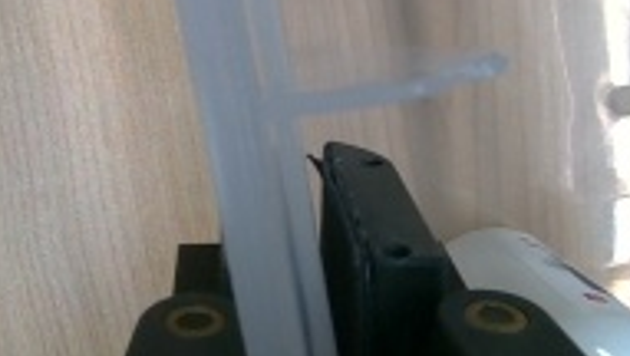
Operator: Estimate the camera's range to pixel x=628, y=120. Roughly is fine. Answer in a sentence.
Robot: In camera coordinates, pixel x=628, y=120 has a depth of 0.15 metres.
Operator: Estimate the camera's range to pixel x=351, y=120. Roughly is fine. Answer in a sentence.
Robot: In camera coordinates, pixel x=351, y=120 has a depth of 0.15 metres.
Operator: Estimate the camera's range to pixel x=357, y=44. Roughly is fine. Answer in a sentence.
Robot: In camera coordinates, pixel x=357, y=44 has a depth of 0.15 metres.
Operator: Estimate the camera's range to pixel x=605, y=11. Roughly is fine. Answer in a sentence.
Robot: In camera coordinates, pixel x=605, y=11 has a depth of 0.15 metres.
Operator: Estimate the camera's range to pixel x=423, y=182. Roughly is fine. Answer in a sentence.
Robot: In camera coordinates, pixel x=423, y=182 has a depth of 0.15 metres.
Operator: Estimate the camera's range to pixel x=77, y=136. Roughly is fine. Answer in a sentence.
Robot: In camera coordinates, pixel x=77, y=136 has a depth of 0.15 metres.
